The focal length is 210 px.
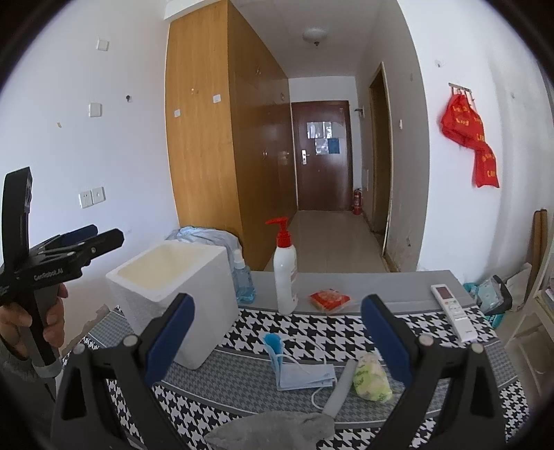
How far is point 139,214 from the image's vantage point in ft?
4.03

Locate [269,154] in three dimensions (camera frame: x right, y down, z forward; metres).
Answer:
(-0.079, -0.881, 2.177)

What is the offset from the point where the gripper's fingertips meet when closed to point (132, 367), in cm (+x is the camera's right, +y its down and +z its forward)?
(-5.1, 0.9, -8.0)

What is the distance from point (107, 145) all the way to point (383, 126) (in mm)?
2768

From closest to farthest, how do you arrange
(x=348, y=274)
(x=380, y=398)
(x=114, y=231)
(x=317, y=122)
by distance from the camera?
(x=114, y=231)
(x=380, y=398)
(x=348, y=274)
(x=317, y=122)

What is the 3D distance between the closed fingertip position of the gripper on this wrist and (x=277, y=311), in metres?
0.33

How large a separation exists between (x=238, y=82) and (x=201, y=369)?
1.71m

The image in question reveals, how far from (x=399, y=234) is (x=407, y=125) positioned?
3.053 ft

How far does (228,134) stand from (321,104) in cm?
269.5

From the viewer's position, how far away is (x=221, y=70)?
112.0 cm

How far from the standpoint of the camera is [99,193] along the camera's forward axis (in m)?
0.89

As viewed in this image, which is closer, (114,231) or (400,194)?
(114,231)

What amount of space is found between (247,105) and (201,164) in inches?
25.37

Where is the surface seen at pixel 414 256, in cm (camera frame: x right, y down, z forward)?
(98.0, 14.9, 128.8)

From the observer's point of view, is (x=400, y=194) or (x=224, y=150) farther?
(x=400, y=194)

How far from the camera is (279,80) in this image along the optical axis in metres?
2.45

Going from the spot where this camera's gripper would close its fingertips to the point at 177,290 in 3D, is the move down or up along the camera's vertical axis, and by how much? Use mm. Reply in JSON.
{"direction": "down", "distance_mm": 38}

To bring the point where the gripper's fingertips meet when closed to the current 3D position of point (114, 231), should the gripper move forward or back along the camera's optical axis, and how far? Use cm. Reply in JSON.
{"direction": "forward", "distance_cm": 2.8}

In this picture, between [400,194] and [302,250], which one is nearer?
[400,194]

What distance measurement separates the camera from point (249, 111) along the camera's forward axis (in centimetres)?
154.8

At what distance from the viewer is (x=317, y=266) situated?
2.06 m

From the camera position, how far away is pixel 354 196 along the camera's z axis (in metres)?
3.52

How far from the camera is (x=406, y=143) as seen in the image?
4.276 feet

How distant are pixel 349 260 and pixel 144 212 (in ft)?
6.30

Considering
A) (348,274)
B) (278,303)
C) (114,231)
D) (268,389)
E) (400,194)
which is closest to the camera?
(114,231)

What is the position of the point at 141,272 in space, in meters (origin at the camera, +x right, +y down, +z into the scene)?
(-0.272, 0.073, 0.358)

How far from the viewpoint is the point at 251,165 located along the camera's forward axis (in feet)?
5.52
